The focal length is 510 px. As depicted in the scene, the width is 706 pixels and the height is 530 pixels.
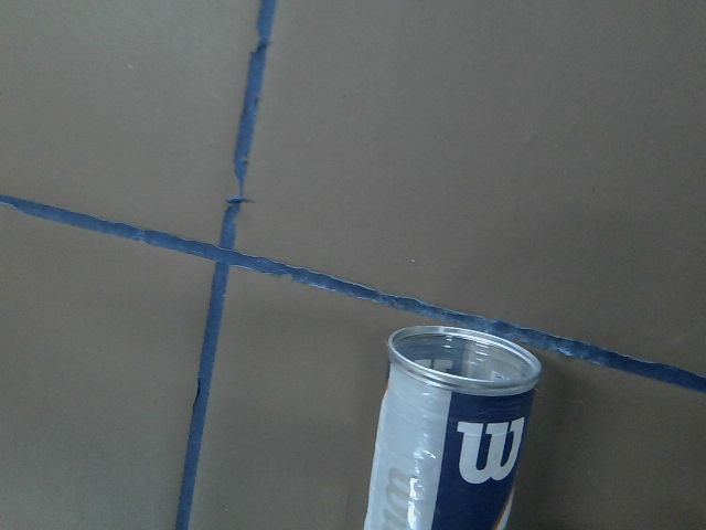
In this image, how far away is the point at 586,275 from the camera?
279mm

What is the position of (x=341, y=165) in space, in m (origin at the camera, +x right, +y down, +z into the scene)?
(-0.007, -0.061, 0.303)

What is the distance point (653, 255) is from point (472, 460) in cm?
14.4

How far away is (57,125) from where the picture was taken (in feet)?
1.13

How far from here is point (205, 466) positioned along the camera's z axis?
357 millimetres

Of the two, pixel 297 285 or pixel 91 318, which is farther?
pixel 91 318

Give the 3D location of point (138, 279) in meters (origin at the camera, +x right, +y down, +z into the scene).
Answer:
(-0.145, 0.008, 0.347)

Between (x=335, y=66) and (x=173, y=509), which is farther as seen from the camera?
(x=173, y=509)

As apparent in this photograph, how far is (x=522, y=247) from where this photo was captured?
28.5 cm

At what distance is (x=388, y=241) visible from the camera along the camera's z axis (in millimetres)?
303

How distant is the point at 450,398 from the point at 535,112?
157mm

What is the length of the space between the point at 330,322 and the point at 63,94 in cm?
23.3

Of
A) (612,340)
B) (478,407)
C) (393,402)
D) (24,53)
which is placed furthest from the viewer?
(24,53)

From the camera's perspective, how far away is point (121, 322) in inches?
13.98

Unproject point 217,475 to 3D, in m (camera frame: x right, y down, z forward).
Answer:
(-0.094, 0.144, 0.356)

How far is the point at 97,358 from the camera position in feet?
1.20

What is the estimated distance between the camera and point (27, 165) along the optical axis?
354mm

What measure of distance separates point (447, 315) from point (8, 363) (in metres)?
0.33

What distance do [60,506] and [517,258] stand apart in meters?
0.39

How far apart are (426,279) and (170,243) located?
168 millimetres

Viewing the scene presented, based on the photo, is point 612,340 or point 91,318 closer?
point 612,340

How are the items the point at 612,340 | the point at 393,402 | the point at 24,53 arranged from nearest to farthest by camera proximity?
the point at 393,402 → the point at 612,340 → the point at 24,53

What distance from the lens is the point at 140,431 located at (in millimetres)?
366
